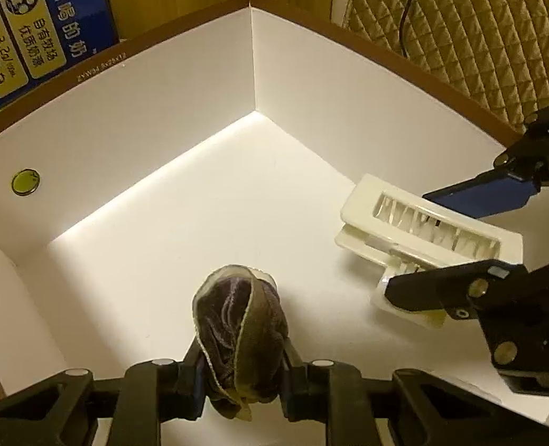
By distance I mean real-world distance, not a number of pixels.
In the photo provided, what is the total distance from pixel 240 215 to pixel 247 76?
0.388ft

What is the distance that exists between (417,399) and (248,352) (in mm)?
58

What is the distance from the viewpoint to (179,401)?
99 millimetres

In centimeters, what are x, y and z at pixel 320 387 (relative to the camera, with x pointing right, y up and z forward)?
(1.3, -4.5, 10.1)

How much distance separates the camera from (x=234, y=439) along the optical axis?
0.192 m

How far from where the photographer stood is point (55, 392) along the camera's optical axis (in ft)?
0.248

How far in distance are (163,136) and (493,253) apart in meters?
0.236

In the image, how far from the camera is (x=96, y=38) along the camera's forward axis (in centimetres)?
22.7

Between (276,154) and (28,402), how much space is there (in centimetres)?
27.2

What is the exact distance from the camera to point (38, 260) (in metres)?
0.252

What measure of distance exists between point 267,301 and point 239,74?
227 millimetres

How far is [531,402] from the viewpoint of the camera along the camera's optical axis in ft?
0.652

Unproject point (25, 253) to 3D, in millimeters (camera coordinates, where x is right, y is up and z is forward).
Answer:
(-183, -20, 249)

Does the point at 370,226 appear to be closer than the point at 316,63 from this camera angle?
Yes

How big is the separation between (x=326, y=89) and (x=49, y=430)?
0.256 m

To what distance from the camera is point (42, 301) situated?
0.765ft

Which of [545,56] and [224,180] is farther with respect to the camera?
[545,56]

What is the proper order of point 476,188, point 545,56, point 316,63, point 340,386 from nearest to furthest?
point 340,386
point 476,188
point 316,63
point 545,56

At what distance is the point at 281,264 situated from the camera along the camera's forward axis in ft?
0.849

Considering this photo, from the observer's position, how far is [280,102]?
31.3 cm

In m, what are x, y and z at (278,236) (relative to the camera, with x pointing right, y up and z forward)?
(0.003, -0.009, 0.272)

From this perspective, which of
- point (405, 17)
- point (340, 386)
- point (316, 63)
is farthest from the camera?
point (405, 17)

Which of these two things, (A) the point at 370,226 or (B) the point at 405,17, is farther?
(B) the point at 405,17
